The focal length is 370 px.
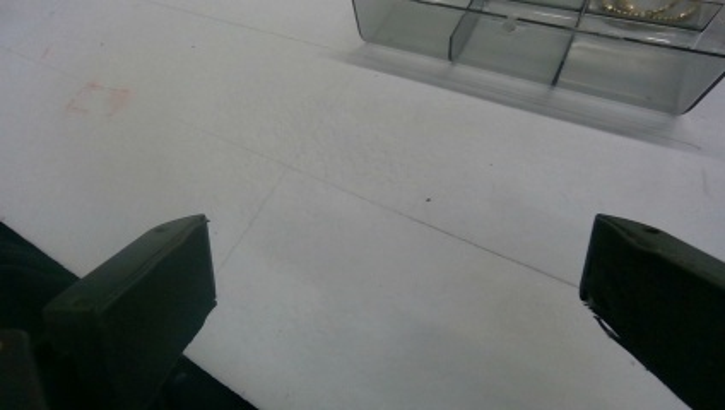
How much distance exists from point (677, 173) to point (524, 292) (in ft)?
0.32

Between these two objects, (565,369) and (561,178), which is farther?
(561,178)

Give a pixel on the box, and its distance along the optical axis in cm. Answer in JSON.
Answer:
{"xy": [513, 52], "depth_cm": 20.6}

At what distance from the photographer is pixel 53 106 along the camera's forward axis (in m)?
0.28

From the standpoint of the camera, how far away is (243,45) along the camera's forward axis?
0.891 feet

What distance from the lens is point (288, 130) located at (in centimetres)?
22.7

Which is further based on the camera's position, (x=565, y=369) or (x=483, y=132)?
(x=483, y=132)

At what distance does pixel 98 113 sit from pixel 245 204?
150mm

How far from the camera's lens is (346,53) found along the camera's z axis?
0.25m

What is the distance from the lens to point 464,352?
157mm

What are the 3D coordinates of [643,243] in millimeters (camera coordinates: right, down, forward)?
(56, 8, 73)

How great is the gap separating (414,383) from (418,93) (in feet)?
0.52

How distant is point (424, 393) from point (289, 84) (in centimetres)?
19.7

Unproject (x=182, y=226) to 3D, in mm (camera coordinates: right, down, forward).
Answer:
(-40, 5, 82)

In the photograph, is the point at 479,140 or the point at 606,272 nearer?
the point at 606,272

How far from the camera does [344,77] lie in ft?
0.79

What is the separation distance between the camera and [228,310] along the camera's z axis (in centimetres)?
18.3

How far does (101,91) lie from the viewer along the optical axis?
0.28 metres
